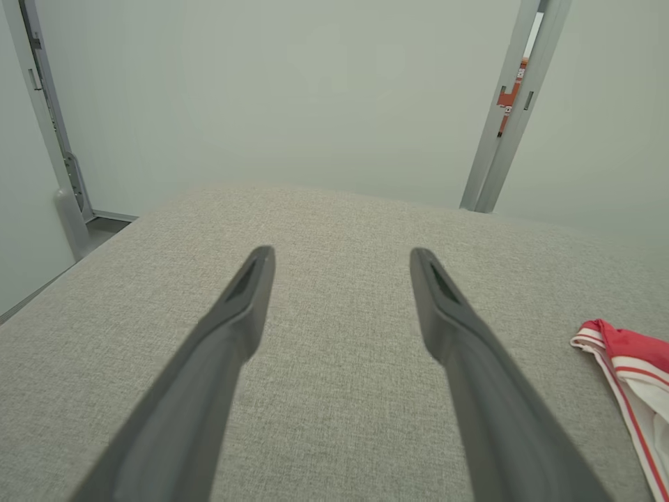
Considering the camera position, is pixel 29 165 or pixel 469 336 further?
pixel 29 165

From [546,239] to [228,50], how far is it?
2.213 feet

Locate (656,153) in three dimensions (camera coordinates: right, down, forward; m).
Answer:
(0.649, -0.195, 0.650)

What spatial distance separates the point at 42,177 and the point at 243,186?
0.453 metres

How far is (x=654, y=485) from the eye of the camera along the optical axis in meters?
0.180

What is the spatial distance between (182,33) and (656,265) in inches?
34.35

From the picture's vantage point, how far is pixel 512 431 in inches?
2.26

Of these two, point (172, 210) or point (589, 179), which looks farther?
point (589, 179)

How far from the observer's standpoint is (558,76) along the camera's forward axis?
609 mm

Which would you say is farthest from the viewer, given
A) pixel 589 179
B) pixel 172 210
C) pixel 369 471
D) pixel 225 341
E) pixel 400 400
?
pixel 589 179

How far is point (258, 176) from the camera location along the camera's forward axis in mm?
814

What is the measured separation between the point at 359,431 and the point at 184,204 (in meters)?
0.348

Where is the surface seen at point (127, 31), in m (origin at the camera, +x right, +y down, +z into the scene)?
(-0.437, -0.465, 0.678)

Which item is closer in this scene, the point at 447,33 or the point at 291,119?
the point at 447,33

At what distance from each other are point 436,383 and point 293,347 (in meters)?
0.099

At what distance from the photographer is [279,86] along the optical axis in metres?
0.697

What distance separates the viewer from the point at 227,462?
0.594ft

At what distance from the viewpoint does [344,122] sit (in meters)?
0.716

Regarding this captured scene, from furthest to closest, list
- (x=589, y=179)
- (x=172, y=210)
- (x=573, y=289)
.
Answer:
1. (x=589, y=179)
2. (x=172, y=210)
3. (x=573, y=289)

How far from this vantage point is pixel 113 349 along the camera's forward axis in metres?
0.232

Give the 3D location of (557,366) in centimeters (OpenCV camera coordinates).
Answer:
(16.1, 8.3, 24.3)

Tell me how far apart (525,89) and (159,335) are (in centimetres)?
72.8

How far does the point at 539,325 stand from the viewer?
27.5 cm
